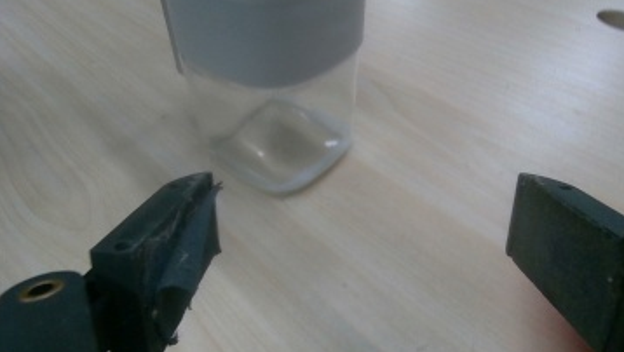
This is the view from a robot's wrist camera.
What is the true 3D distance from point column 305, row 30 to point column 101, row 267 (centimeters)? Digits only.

10

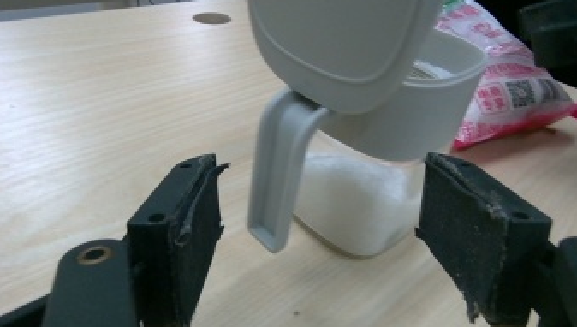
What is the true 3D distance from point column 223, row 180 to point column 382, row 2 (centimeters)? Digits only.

16

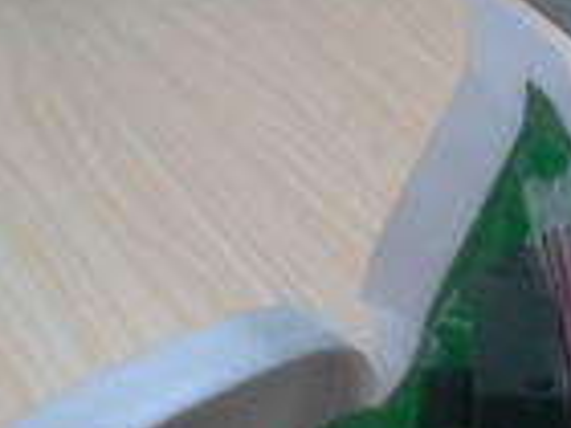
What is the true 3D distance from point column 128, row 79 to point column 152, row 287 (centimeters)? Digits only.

14

